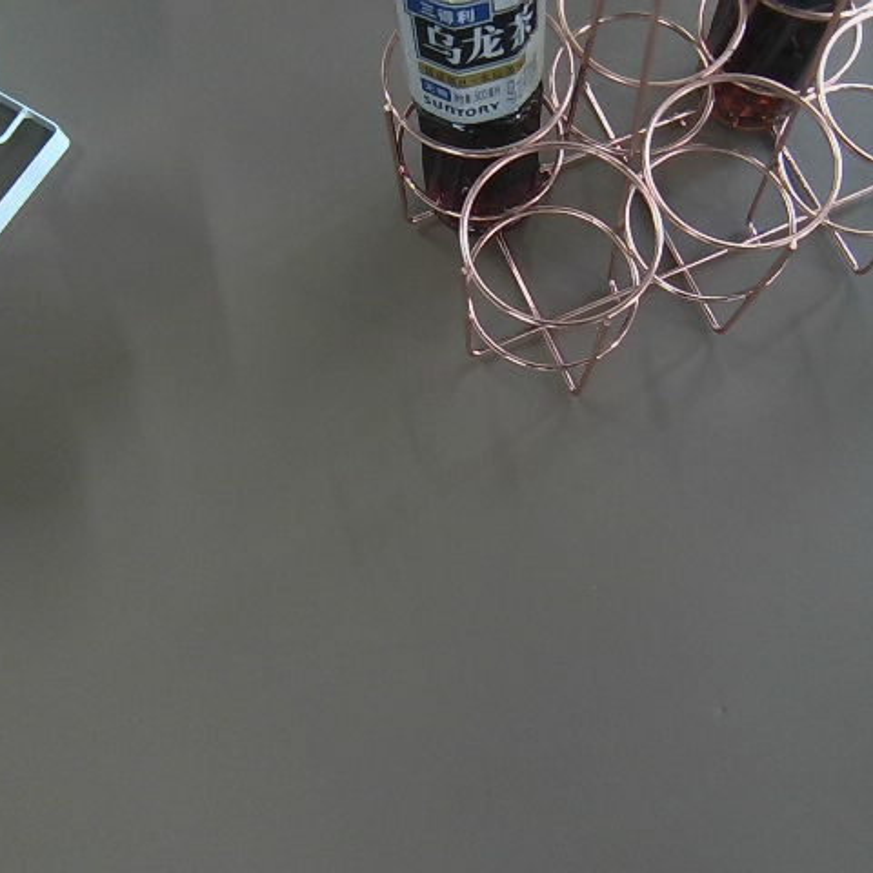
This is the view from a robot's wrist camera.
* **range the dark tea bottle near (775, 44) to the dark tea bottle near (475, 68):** 17.4 centimetres
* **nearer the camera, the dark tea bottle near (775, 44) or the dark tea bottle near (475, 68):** the dark tea bottle near (475, 68)
